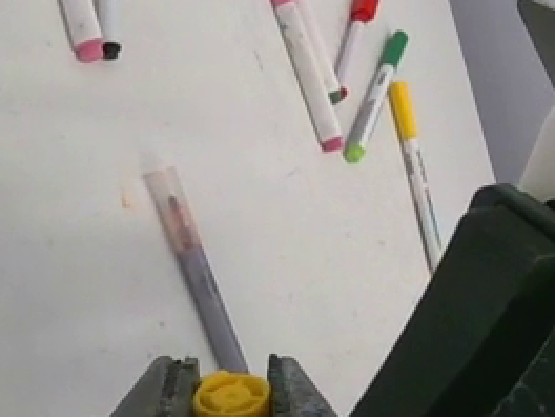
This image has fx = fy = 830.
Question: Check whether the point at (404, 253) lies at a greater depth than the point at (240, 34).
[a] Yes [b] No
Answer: [a]

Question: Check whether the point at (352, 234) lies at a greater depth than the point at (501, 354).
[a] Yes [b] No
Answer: [a]

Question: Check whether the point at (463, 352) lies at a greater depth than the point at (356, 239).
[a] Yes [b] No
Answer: [b]

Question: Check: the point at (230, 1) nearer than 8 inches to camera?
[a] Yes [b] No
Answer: [b]

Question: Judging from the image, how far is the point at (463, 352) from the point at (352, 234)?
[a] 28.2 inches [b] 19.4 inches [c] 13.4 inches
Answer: [c]

